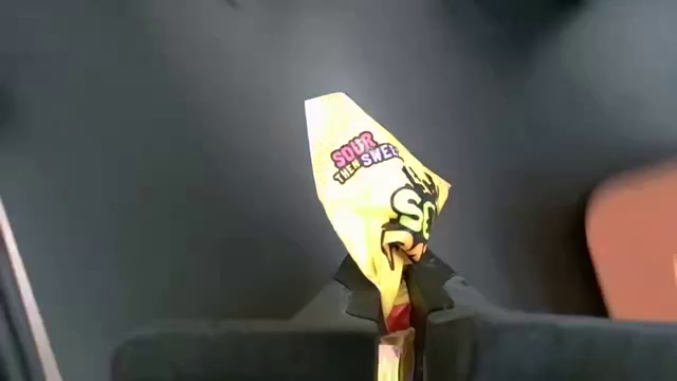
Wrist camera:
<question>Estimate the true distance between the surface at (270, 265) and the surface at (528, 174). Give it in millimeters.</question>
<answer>234 mm</answer>
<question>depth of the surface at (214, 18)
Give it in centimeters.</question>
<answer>26.4 cm</answer>
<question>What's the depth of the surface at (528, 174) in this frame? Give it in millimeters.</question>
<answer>302 mm</answer>
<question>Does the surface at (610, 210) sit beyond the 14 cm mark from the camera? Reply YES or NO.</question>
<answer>YES</answer>
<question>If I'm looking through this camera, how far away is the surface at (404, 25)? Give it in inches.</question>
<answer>11.5 in</answer>
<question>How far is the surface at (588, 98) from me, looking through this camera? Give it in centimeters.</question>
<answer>32.0 cm</answer>
